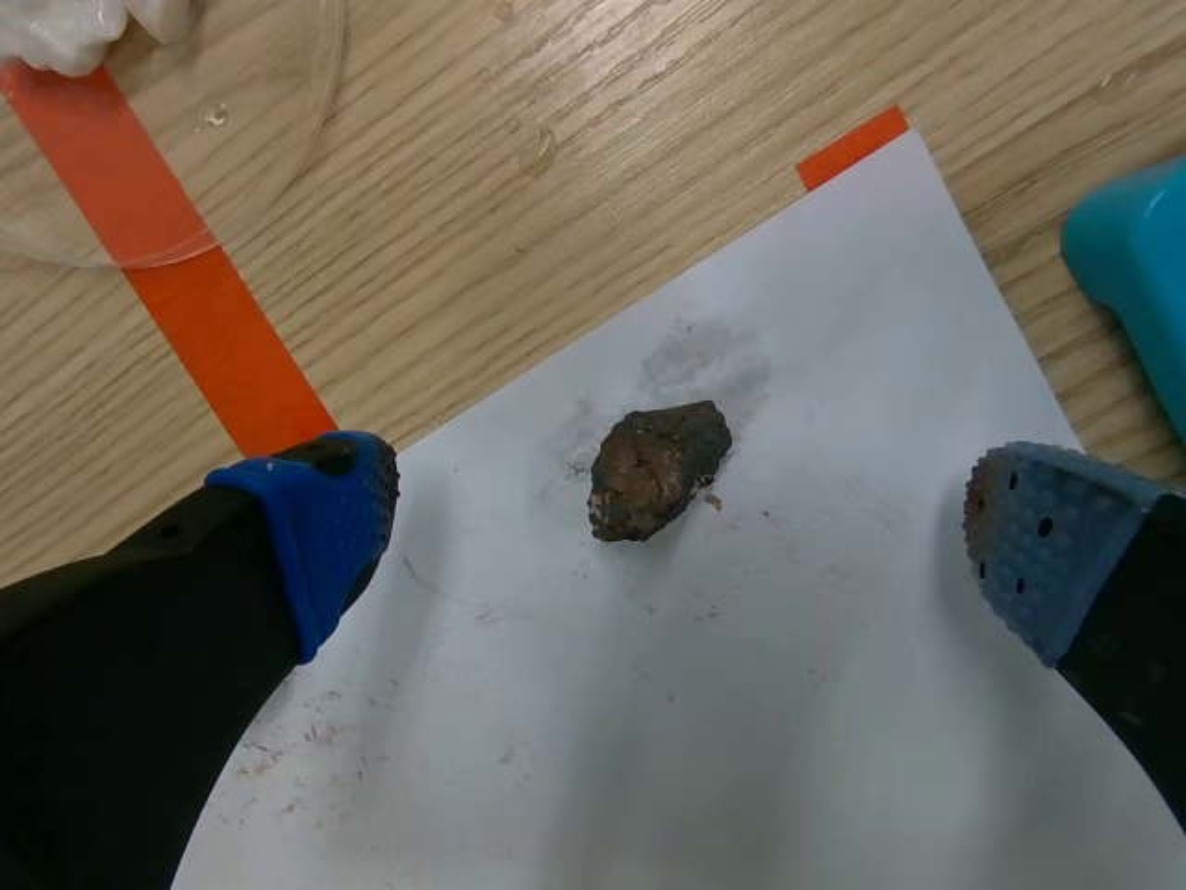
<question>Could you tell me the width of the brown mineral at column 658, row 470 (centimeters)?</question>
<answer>1.7cm</answer>
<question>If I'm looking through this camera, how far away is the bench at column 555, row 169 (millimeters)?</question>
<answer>129mm</answer>
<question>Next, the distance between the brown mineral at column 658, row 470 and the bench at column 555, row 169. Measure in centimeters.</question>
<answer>5.7cm</answer>
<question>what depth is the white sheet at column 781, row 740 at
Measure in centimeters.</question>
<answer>14.1cm</answer>
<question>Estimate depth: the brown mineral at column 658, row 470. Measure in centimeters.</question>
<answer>11.6cm</answer>
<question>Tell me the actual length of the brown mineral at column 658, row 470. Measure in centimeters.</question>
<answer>3.0cm</answer>
